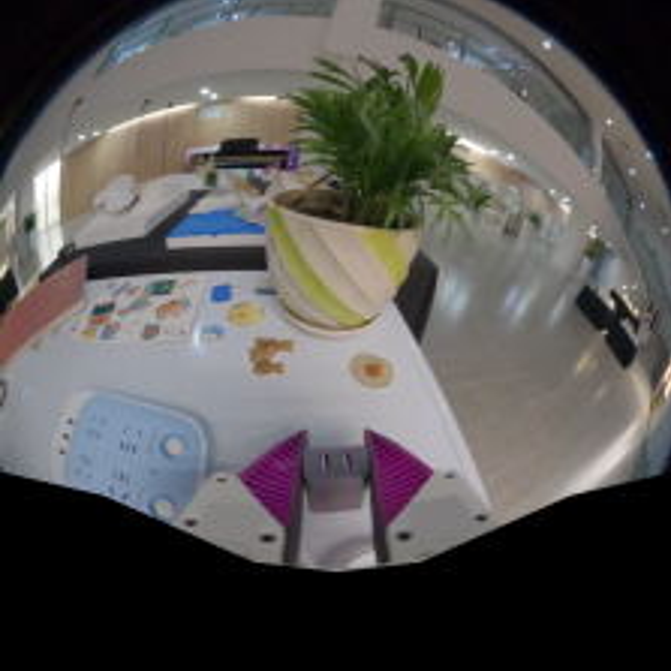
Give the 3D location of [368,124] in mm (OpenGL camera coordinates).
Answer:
(29, 185, -174)

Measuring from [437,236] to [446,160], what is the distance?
13.333ft

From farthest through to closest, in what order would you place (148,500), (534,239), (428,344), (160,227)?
(534,239) → (428,344) → (160,227) → (148,500)

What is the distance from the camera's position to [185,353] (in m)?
0.27

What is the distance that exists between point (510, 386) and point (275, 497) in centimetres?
182.2

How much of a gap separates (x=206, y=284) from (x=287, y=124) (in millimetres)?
5165

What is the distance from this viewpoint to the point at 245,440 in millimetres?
206

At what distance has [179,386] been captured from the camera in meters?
0.23

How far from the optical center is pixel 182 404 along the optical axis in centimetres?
21.8

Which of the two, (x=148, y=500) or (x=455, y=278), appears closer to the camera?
(x=148, y=500)

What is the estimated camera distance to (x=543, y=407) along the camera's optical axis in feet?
4.33

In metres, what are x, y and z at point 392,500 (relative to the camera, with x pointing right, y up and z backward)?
(0.021, -0.062, -0.083)

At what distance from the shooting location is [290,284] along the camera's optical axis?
0.867ft

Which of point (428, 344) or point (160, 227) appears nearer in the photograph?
point (160, 227)

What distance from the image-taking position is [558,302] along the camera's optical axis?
2.95 metres

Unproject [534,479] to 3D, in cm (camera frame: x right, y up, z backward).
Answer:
(105.4, -77.4, -91.0)

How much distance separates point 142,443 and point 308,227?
226 millimetres

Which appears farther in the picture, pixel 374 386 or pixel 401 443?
pixel 374 386

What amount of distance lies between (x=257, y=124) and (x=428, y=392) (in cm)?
545.0

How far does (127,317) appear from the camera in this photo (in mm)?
289

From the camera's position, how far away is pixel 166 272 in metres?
0.47

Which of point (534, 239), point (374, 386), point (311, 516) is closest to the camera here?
point (311, 516)

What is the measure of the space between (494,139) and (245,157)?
419.0 centimetres
